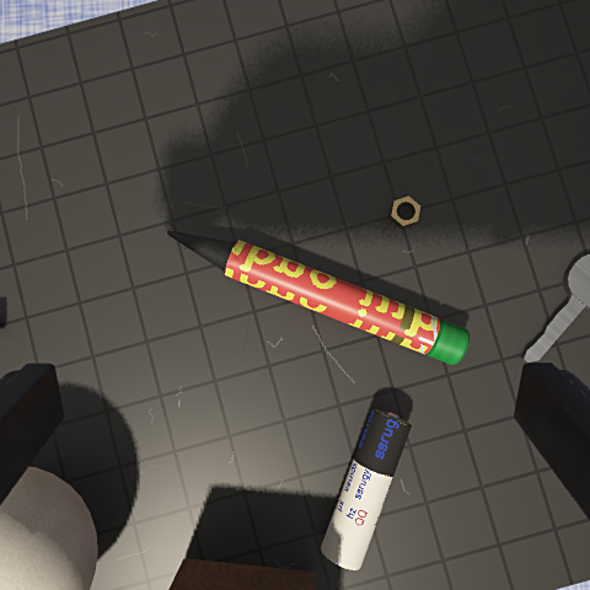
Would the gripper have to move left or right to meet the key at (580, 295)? right
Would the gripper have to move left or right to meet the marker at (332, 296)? right
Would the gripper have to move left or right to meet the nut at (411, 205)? right
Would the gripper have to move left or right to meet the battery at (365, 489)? right
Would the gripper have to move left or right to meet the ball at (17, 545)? left
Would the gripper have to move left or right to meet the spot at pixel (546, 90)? right
